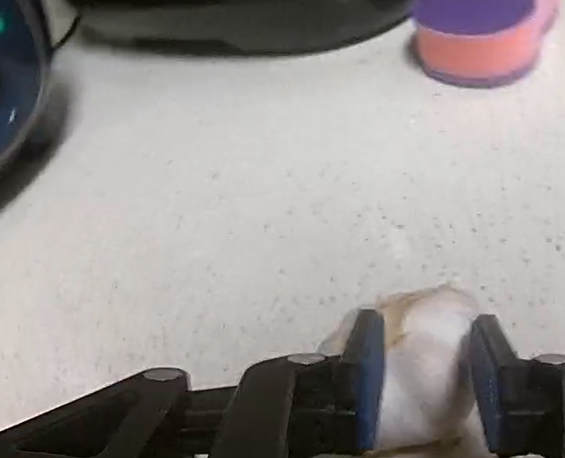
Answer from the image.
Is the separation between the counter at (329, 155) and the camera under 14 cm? No
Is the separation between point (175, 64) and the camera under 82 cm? Yes
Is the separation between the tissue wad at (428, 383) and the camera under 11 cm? No
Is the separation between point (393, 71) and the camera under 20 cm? No
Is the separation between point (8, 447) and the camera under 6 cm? No
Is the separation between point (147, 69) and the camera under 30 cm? No
